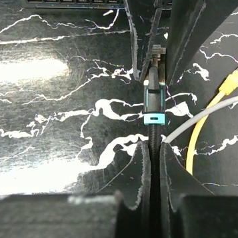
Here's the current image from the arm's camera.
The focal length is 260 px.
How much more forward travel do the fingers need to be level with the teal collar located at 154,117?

0.2 inches

